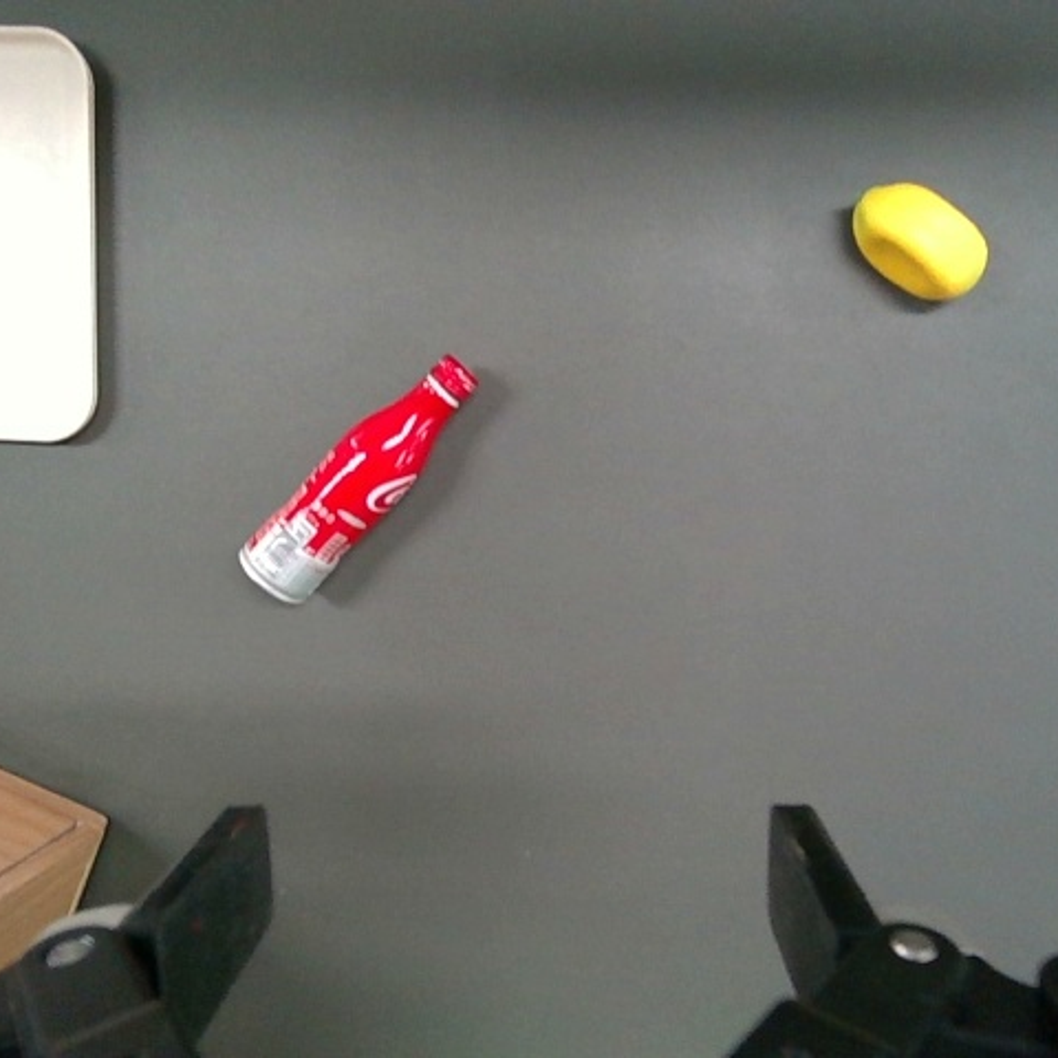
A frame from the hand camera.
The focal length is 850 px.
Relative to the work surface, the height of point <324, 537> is 0.050 m.
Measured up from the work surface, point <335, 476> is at 0.049 m.
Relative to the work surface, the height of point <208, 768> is 0.000 m.
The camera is 0.569 m above the work surface.
